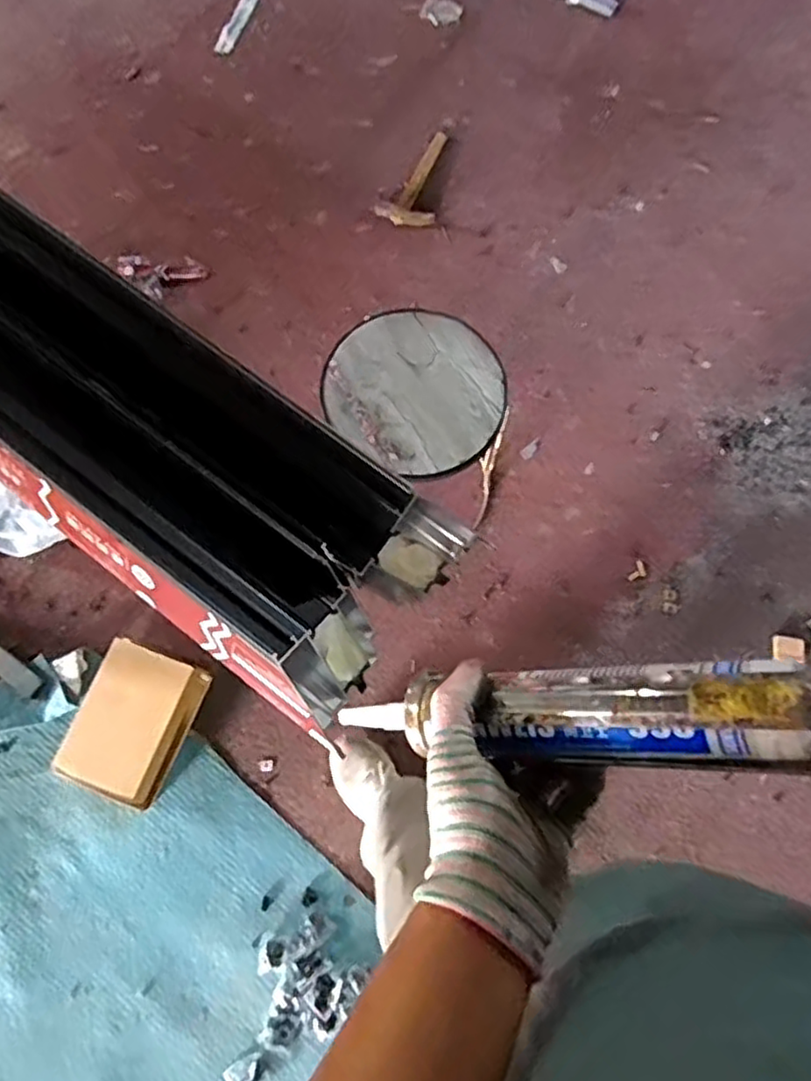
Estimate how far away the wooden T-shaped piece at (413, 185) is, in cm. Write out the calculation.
Edge pixels: (447, 134), (377, 216)
Real size ≈ 25.9 cm
Size in pixels = √((447 - 377)² + (216 - 134)²) = 108 px
Focal length ≈ 700 px
Distance = focal length × real size / size in pixels = 700 × 25.9 / 108 = 167.9 cm
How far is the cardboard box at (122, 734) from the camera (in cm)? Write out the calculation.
Edge pixels: (167, 655), (98, 793)
Real size ≈ 29.2 cm
Size in pixels = √((167 - 98)² + (793 - 655)²) = 154 px
Distance = focal length × real size / size in pixels = 700 × 29.2 / 154 = 132.7 cm
